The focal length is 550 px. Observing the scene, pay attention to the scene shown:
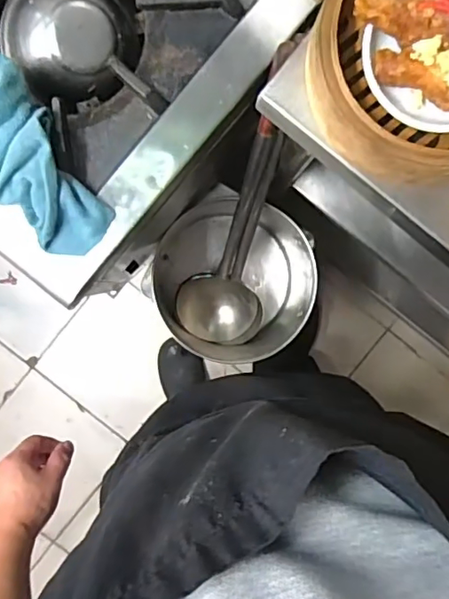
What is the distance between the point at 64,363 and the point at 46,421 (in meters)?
0.153

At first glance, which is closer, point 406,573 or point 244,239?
point 406,573

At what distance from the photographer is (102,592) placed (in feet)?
0.804

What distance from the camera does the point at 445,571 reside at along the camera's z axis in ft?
0.811

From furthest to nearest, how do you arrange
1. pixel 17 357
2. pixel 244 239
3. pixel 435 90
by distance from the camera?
pixel 17 357 → pixel 244 239 → pixel 435 90

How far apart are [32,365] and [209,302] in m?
0.601

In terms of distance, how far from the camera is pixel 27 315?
132.2 centimetres

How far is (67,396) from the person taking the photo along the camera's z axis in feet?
4.417

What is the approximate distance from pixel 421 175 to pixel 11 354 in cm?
112.8

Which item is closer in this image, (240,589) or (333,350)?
(240,589)

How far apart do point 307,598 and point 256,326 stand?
2.259 ft

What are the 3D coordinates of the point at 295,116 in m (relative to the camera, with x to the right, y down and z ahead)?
(0.059, -0.152, 0.455)

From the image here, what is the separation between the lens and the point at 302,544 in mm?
277

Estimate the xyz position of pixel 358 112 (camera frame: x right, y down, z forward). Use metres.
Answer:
(0.094, -0.131, 0.386)

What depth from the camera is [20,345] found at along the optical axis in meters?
1.308

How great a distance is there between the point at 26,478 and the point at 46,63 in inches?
17.81

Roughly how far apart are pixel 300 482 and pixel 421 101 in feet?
0.955

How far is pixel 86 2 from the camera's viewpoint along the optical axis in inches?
23.93

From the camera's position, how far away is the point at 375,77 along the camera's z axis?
391 mm

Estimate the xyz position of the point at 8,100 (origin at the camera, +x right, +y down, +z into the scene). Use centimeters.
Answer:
(-20.1, -18.5, 50.9)

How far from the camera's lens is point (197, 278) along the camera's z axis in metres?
0.916

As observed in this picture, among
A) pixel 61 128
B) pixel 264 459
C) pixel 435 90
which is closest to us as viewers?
pixel 264 459

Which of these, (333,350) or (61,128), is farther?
(333,350)
